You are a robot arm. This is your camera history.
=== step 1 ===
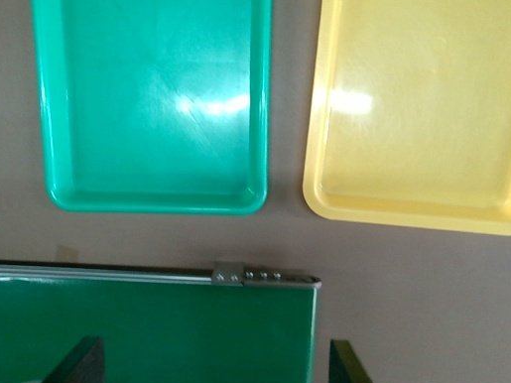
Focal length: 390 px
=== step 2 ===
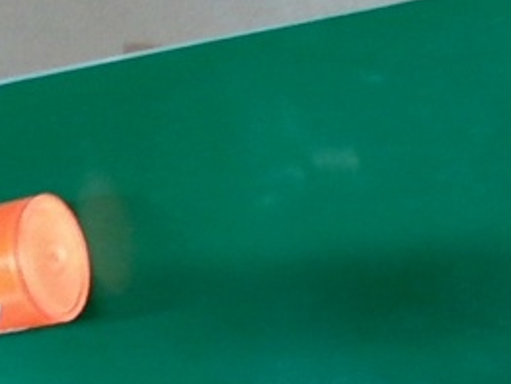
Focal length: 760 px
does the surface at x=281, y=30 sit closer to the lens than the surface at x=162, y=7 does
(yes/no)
yes
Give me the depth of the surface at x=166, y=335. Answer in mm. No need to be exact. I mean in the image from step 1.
406 mm
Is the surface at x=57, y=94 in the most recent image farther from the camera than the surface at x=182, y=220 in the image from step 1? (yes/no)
no
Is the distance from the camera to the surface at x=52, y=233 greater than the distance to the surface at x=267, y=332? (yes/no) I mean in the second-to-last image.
yes
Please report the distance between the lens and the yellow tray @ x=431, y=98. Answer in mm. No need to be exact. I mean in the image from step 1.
431 mm
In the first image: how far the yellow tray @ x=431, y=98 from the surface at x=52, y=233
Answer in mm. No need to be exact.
474 mm
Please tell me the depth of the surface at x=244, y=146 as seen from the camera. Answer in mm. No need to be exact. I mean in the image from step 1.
444 mm
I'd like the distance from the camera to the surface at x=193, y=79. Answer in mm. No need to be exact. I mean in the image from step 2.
265 mm
